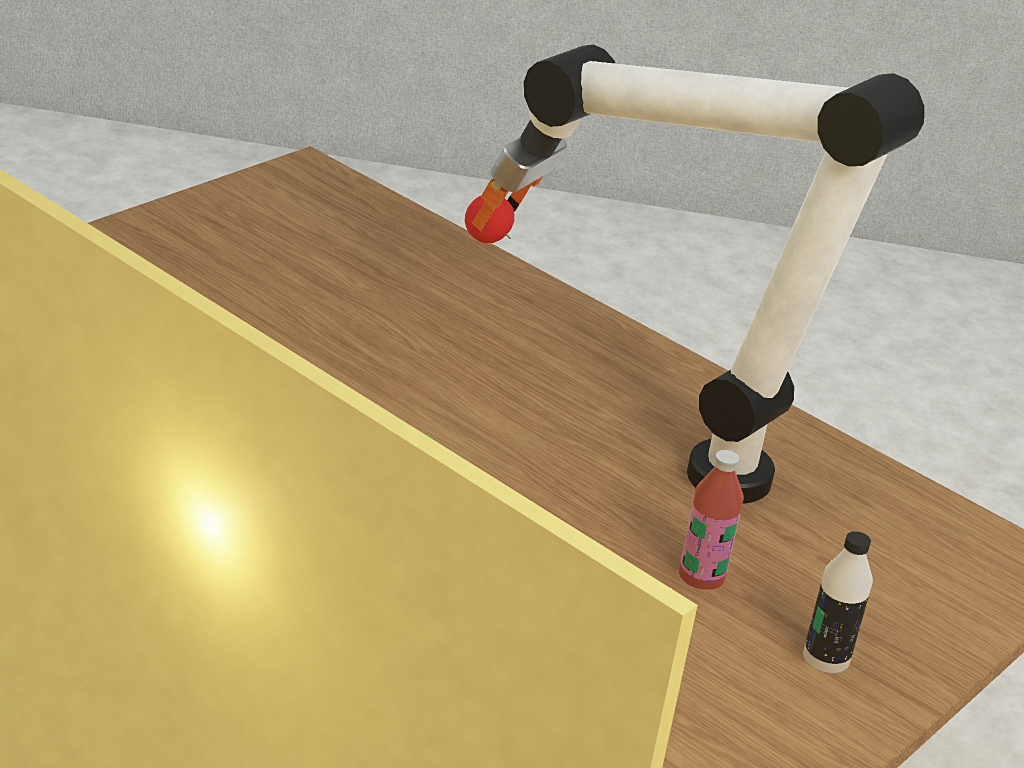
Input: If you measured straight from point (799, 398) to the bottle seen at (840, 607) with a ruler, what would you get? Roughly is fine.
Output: 1.8 m
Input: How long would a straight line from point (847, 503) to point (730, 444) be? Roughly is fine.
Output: 0.2 m
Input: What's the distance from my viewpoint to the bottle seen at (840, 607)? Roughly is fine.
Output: 2.2 m
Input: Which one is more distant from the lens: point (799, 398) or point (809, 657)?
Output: Point (799, 398)
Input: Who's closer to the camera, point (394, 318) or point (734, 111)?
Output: Point (734, 111)
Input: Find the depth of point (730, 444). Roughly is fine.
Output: 2.6 m
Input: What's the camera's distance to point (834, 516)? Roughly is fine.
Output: 2.6 m
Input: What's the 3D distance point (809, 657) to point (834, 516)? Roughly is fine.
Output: 0.3 m
